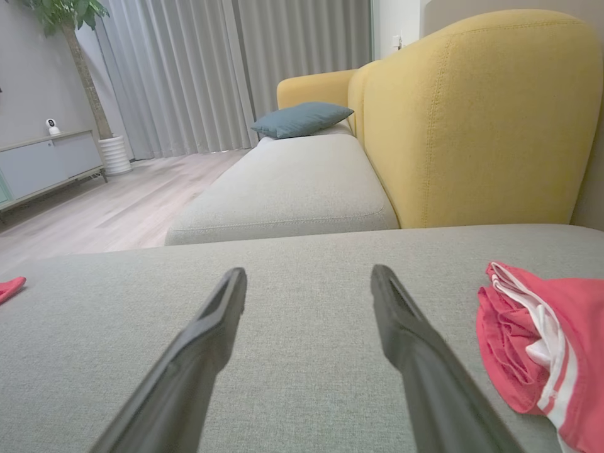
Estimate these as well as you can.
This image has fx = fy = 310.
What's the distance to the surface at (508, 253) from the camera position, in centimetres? 38.6 cm
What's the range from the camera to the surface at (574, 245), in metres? 0.397 m
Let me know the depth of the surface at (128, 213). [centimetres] 203.9 cm
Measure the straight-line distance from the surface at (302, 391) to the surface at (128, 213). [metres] 2.143 m
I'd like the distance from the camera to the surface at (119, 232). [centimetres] 172.1 cm
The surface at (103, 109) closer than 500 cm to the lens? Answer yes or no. Yes
